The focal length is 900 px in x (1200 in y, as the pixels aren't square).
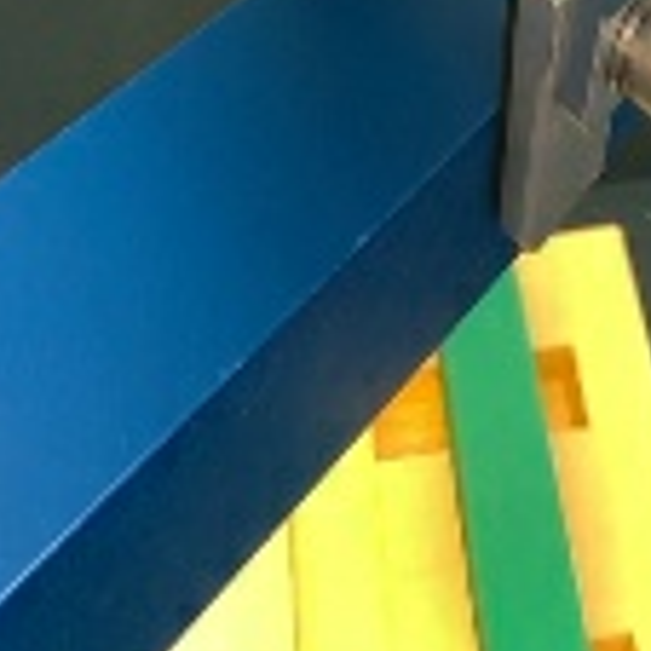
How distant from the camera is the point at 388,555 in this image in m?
0.378

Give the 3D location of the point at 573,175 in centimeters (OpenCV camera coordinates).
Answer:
(4.0, -1.8, 14.1)

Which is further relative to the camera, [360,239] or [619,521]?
[619,521]

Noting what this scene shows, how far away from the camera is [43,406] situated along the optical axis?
0.109 meters

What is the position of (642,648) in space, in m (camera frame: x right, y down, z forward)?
(0.127, 0.097, 0.353)

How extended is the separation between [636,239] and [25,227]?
432 millimetres

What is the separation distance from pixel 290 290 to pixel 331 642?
0.886 ft

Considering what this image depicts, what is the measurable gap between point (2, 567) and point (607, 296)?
1.191 ft

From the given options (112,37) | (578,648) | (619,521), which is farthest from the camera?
(112,37)

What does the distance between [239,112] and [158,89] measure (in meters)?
0.014

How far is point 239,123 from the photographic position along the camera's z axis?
134 millimetres

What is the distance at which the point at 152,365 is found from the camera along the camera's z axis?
112mm

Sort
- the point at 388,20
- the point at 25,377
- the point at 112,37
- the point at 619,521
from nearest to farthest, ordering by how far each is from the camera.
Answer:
the point at 25,377
the point at 388,20
the point at 619,521
the point at 112,37

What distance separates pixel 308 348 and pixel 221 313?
1.4 cm

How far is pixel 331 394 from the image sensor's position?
0.136 m

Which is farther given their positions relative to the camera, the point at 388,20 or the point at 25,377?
the point at 388,20

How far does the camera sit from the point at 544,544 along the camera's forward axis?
0.345 m

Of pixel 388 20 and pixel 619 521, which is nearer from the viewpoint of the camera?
pixel 388 20

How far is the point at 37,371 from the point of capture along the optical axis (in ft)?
0.365

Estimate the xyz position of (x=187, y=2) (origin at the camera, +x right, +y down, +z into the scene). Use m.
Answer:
(-0.064, -0.113, 0.419)

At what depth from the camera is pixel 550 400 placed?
429 millimetres

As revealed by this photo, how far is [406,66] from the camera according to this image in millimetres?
139
